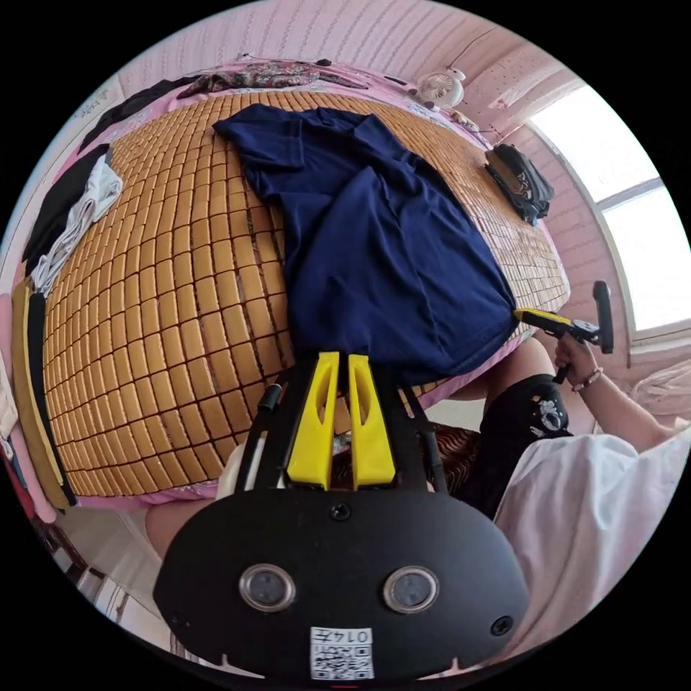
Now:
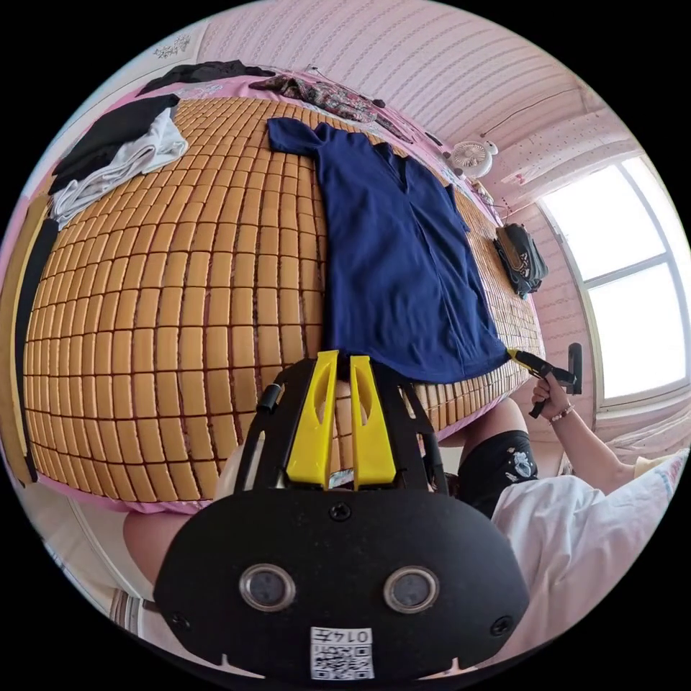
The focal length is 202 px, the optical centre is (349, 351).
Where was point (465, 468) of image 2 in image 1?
[486, 423]
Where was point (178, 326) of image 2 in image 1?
[143, 337]
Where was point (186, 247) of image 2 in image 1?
[136, 269]
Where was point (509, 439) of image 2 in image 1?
[534, 385]
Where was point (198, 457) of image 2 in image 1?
[179, 445]
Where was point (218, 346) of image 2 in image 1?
[174, 345]
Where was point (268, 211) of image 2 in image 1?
[199, 206]
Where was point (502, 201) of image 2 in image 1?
[489, 127]
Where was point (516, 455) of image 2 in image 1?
[542, 404]
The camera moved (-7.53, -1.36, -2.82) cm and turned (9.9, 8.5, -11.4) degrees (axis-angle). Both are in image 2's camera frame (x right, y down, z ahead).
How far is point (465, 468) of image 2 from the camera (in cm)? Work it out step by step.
Same point in image 1: (486, 423)
Lens distortion: too large to triangulate
Estimated depth ≈ 37.6 cm
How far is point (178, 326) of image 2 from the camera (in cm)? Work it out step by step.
Same point in image 1: (143, 337)
Lens distortion: too large to triangulate
Estimated depth ≈ 14.2 cm
